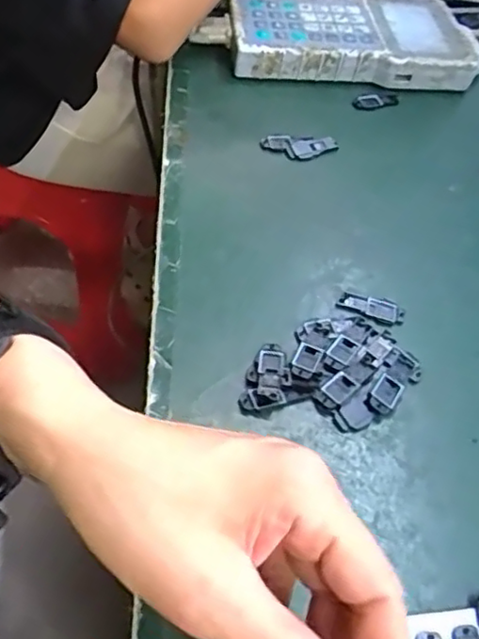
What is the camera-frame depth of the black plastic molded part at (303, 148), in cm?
46.2
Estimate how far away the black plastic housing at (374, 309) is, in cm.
37.4
